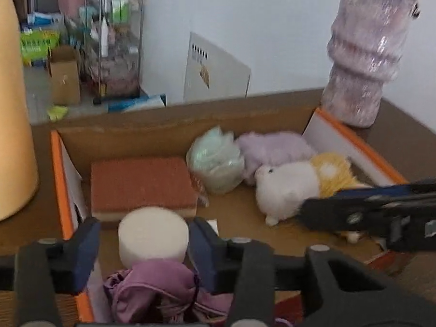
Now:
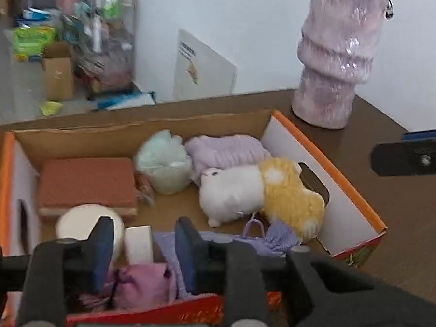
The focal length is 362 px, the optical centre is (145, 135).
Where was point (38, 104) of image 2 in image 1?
[45, 108]
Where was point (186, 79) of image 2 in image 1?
[198, 82]
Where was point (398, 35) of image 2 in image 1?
[418, 35]
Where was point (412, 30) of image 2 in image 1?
[432, 30]
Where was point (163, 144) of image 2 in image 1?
[217, 141]
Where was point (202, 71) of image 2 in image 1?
[214, 73]
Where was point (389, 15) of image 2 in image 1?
[416, 14]
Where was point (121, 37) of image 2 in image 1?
[128, 41]
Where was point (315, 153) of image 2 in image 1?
[362, 147]
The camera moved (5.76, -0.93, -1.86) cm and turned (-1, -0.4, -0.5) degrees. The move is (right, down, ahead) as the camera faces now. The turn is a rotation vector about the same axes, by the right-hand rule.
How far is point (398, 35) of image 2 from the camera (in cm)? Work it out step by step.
In image 1: (418, 35)
Lens distortion: too large to triangulate
Depth ≈ 57.7 cm
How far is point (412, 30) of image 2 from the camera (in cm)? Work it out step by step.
In image 1: (432, 30)
Lens distortion: too large to triangulate
Depth ≈ 54.1 cm
